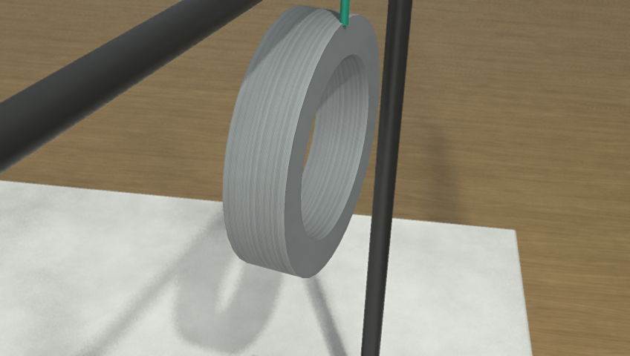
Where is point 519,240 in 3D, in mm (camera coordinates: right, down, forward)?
(533, 163, 2198)

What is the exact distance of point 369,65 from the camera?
0.355m

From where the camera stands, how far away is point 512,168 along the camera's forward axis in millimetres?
2522

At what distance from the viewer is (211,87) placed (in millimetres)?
2952

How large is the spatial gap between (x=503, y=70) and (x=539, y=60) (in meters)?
0.192

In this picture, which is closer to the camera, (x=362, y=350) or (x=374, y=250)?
(x=374, y=250)

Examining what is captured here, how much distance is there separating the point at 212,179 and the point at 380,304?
1987 millimetres

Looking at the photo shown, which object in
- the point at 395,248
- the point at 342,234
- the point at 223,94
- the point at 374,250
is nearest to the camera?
the point at 342,234

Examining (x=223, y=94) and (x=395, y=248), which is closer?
(x=395, y=248)

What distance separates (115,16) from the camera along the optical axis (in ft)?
11.549

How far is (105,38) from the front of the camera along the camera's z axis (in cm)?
330.5

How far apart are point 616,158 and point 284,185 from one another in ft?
8.178

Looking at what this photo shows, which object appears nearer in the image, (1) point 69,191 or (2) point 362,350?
(2) point 362,350

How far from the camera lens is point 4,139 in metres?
0.147

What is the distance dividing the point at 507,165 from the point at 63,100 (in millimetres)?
2458

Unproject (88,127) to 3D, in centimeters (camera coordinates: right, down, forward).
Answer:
(-71.6, -15.8, 266.2)

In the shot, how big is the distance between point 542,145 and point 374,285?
2315 millimetres

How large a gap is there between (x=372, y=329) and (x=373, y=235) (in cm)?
6.2

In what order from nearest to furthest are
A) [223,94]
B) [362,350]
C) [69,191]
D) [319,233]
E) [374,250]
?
[319,233] → [374,250] → [362,350] → [69,191] → [223,94]

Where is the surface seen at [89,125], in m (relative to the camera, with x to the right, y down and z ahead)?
(-0.715, -0.166, 2.675)

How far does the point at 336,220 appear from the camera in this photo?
36.0 centimetres

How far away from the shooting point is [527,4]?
3.820 metres

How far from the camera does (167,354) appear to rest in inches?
21.93
